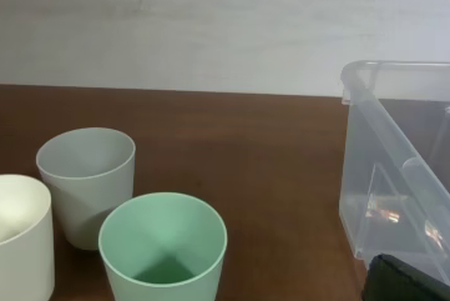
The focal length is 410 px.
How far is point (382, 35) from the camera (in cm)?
56.2
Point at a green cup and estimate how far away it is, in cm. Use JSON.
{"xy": [163, 239], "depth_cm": 28.7}
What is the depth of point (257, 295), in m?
0.299
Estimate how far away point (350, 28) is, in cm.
56.3
